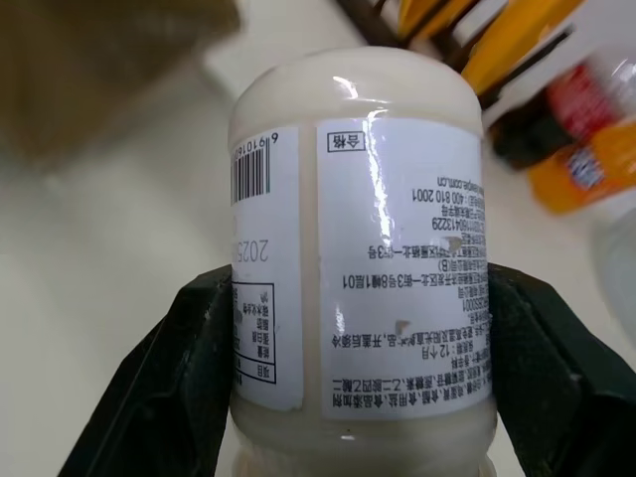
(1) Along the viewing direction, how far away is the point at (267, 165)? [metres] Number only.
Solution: 0.073
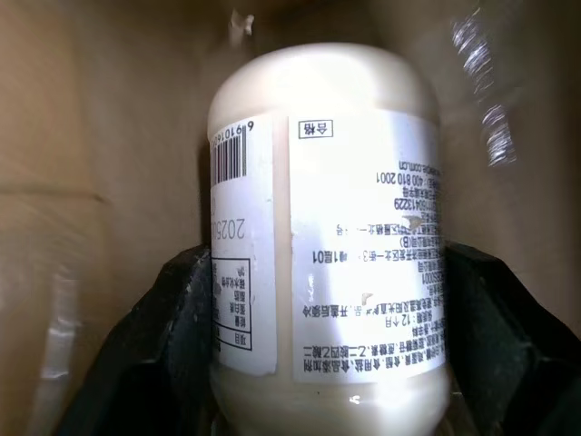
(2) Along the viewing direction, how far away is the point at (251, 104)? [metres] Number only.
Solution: 0.078
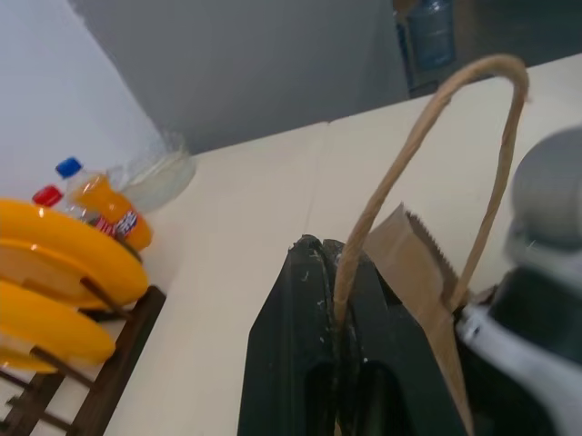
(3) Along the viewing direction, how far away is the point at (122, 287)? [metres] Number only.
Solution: 0.374
